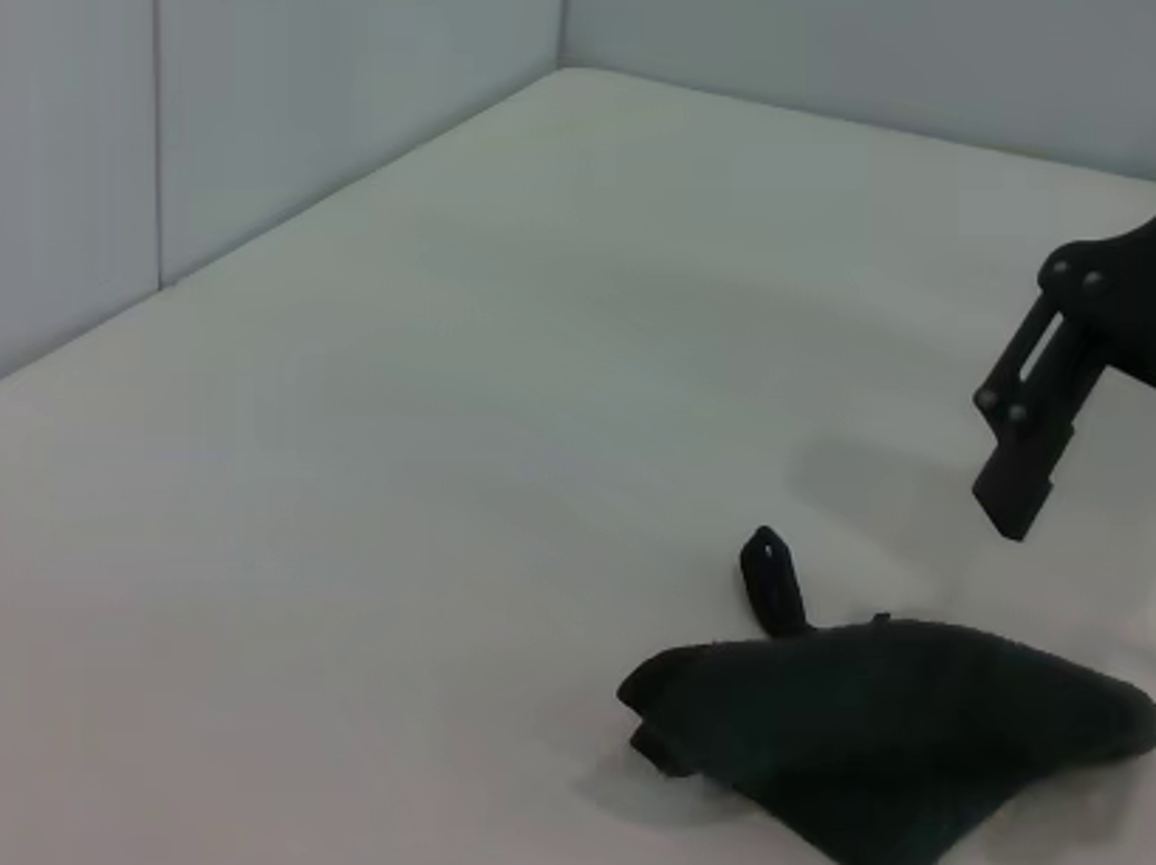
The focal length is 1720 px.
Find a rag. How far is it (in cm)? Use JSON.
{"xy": [891, 736], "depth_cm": 42.8}
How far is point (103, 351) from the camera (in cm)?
65.9
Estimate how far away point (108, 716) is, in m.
0.469
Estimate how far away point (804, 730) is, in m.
0.424
